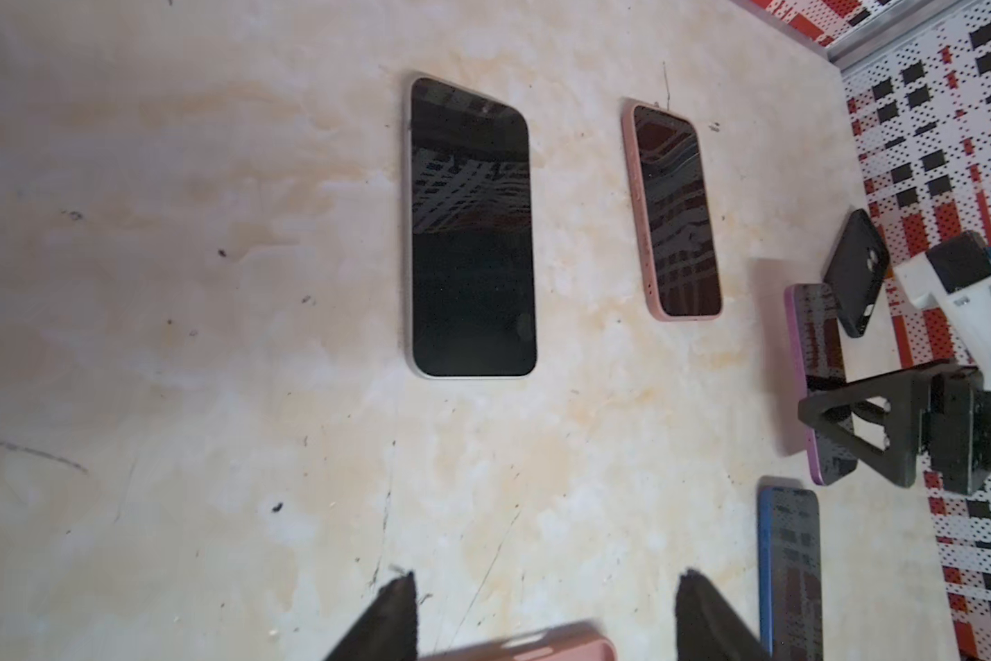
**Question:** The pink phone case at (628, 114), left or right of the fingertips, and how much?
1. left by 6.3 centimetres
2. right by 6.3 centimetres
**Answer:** 2.

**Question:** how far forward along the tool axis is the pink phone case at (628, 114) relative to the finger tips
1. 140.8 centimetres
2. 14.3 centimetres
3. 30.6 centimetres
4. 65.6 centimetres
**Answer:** 3.

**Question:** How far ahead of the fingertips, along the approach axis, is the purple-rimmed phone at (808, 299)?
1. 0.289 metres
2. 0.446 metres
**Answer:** 1.

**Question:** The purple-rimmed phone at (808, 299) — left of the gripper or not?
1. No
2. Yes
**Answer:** 1.

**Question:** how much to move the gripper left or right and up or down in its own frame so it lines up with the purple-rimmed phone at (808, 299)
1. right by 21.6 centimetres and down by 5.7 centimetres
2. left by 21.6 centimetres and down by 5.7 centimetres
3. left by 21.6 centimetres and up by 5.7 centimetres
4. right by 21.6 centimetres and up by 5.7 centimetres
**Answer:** 1.

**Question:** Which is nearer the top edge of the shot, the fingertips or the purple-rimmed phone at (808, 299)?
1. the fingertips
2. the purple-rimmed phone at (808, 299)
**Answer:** 2.

